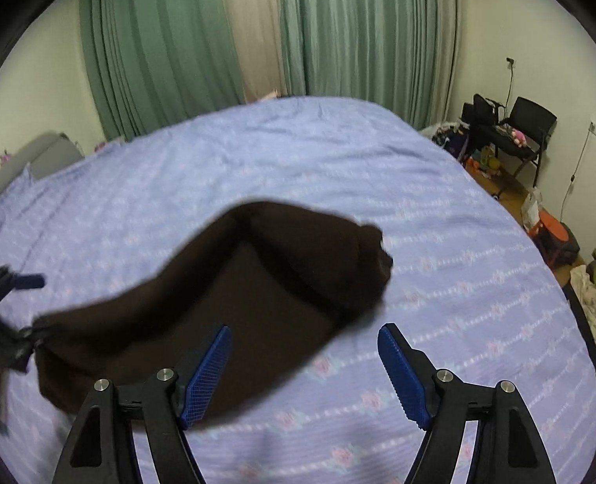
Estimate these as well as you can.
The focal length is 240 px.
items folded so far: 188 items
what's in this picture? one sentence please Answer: a robot's black grippers with blue pads reach over a bed with a floral bluish-purple sheet and a dark brown piece of fabric on it, with curtains and a black chair in the background.
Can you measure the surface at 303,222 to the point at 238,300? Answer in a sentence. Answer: The actual distance between the surface at 303,222 and the point at 238,300 is close to 4.1 in.
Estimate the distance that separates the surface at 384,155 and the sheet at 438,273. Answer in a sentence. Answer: The surface at 384,155 and the sheet at 438,273 sit about 13.9 in from each other.
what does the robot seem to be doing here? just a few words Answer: handling or folding dark fabric
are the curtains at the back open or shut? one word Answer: shut
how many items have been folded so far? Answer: 188 items have been folded so far.
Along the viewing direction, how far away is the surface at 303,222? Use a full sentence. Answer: The distance between the camera and the surface at 303,222 comes out to 9.1 in.
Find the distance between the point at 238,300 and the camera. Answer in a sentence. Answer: The point at 238,300 lies at roughly 9.6 in from the camera.
